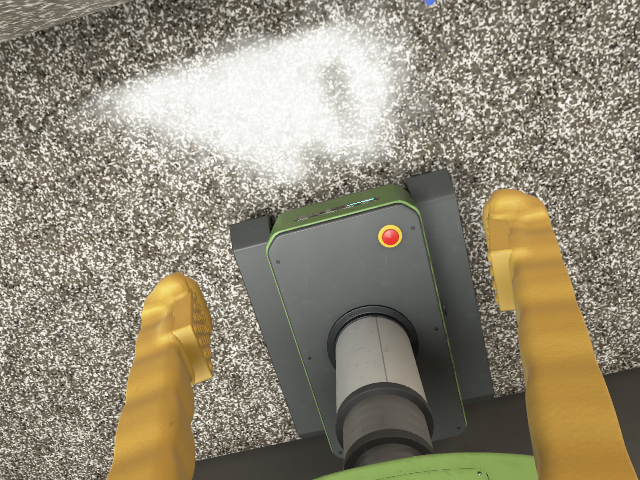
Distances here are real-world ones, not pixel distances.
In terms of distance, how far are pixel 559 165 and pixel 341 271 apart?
23.44 inches

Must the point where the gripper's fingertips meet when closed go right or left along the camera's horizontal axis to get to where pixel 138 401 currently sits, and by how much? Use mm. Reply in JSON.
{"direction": "left", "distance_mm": 48}

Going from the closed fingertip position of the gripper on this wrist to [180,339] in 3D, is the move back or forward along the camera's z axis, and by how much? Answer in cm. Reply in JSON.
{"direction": "back", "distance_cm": 3.4}

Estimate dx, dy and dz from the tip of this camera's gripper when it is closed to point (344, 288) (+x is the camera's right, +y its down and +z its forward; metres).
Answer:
(0.044, 0.093, 0.871)

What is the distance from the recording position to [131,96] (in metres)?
1.15

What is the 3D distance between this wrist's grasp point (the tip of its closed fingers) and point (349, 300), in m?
0.89

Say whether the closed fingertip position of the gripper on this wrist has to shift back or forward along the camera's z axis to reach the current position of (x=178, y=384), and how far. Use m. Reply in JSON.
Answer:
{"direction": "back", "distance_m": 0.053}

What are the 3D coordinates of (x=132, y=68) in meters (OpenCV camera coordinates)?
(-0.422, -0.386, 1.128)

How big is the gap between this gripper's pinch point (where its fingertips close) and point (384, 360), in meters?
0.75

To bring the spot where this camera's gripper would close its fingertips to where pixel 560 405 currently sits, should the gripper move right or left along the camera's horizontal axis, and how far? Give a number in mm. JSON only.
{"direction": "right", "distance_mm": 30}

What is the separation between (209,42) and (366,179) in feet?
1.54

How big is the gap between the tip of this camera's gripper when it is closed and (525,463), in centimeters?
49.9

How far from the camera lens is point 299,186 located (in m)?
1.21

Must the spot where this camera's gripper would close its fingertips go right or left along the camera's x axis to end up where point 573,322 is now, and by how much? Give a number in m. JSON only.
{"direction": "right", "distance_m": 0.041}

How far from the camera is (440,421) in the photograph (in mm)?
1148

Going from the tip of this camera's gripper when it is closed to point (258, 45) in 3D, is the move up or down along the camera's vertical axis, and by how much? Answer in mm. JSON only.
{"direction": "up", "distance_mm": 438}

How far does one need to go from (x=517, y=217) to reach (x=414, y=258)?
2.900ft

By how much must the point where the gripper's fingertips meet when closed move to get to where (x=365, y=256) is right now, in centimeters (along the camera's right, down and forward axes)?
(8.5, 2.5, 84.6)

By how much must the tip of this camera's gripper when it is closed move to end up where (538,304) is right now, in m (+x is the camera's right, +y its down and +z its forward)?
(0.039, 0.005, -0.068)

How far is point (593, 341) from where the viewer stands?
134.6 cm
